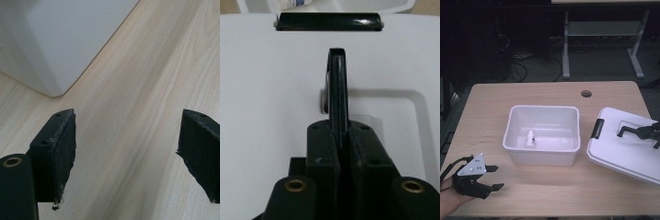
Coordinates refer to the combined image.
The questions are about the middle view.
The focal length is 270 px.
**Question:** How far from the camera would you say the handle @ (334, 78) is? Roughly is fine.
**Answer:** 12 cm

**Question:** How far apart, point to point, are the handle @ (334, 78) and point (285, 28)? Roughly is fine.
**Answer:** 7 cm

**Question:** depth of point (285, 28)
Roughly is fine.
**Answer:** 17 cm

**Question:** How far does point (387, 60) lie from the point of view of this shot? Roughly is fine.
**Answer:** 17 cm

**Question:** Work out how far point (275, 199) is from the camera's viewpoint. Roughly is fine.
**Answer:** 6 cm

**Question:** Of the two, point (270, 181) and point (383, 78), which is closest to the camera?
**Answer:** point (270, 181)

